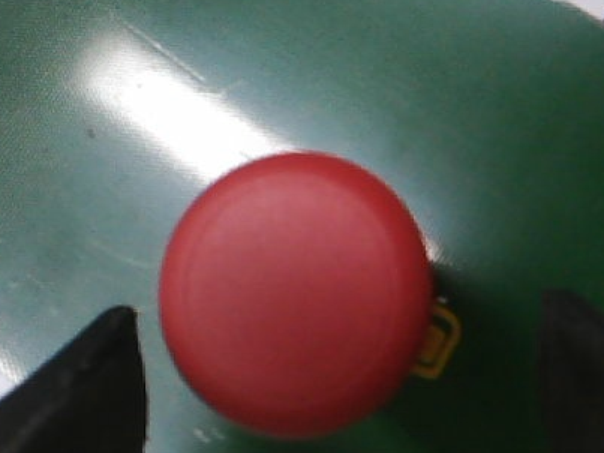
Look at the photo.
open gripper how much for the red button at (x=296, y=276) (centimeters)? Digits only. 3.9
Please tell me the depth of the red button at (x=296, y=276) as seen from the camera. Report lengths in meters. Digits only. 0.104
